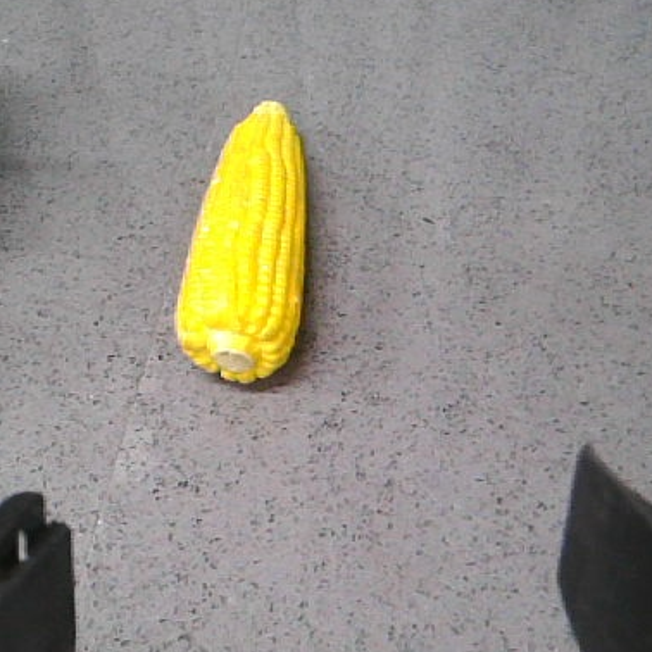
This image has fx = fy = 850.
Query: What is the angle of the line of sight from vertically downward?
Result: 42°
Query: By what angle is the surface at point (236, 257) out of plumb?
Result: 87°
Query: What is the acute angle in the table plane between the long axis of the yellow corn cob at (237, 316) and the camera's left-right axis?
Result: 85°
